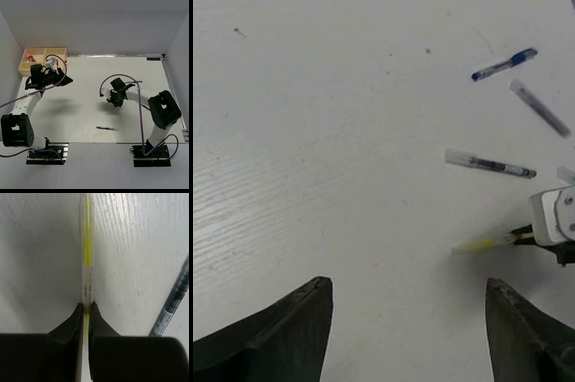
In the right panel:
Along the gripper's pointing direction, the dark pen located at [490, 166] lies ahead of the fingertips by 29 cm.
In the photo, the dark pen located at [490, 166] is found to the right of the gripper.
